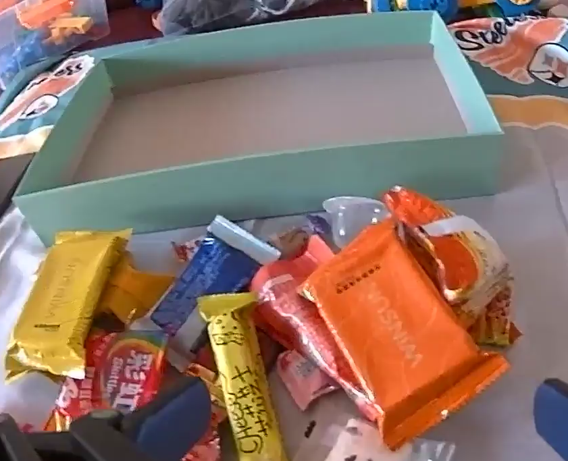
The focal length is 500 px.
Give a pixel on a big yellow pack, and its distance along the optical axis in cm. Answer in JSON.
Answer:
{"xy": [65, 300], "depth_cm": 30.5}

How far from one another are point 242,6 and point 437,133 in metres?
0.47

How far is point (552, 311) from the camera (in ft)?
0.91

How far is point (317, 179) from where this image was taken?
0.35m

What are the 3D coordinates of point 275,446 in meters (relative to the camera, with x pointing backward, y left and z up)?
(-0.238, 0.007, -0.108)

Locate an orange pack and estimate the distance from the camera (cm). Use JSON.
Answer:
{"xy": [395, 329], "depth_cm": 23.9}

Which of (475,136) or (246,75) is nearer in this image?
(475,136)

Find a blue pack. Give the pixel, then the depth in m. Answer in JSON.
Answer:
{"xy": [207, 274], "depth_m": 0.319}

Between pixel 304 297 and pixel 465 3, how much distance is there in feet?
1.72

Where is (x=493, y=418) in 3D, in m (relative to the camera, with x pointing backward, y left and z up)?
(-0.241, -0.111, -0.102)

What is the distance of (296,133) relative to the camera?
17.59 inches

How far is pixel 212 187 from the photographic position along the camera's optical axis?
1.179ft

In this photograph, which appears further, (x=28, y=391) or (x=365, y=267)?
(x=28, y=391)

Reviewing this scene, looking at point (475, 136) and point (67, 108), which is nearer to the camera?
point (475, 136)

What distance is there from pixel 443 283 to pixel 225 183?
0.590ft

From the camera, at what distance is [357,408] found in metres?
0.26

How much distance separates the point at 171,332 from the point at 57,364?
0.08 meters

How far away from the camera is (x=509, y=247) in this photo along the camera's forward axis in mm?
319

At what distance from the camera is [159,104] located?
532 millimetres

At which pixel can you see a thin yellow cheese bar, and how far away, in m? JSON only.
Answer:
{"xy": [250, 401], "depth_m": 0.251}

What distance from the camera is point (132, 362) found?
286 millimetres

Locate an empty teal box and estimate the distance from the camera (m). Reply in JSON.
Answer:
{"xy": [256, 184], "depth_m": 0.357}
